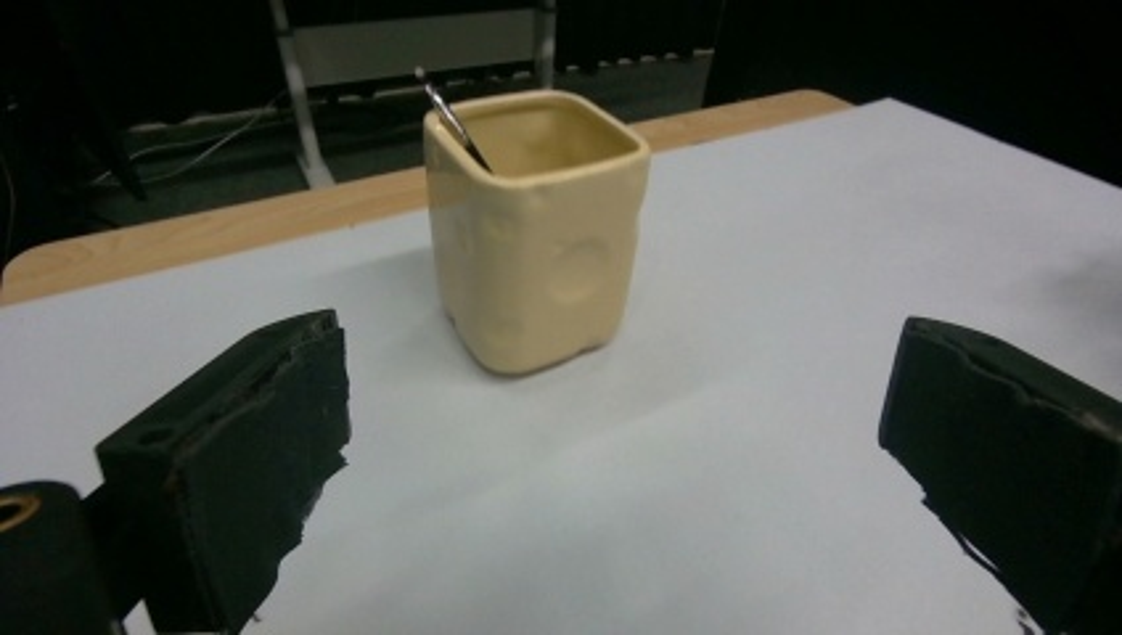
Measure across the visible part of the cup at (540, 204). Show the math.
Physical size: about 13.4 cm
Edges: (532, 91), (553, 362)
Size in the image = sqrt((553 - 532)^2 + (362 - 91)^2) = 272 px
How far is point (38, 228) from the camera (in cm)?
115.6
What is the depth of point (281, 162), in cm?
172.1
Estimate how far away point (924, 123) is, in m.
0.586
